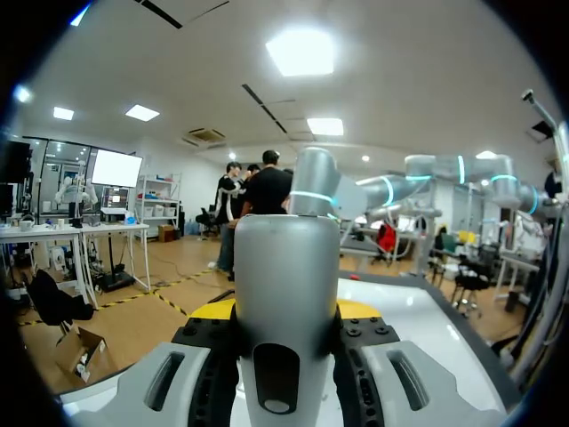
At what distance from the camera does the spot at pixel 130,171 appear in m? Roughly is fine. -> 1.5 m.
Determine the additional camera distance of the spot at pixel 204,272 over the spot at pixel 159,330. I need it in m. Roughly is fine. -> 1.5 m.
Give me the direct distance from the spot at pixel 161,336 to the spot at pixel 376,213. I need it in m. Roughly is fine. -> 2.1 m.
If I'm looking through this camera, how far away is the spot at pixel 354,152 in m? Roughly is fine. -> 4.0 m.
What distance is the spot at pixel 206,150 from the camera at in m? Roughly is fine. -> 4.6 m.
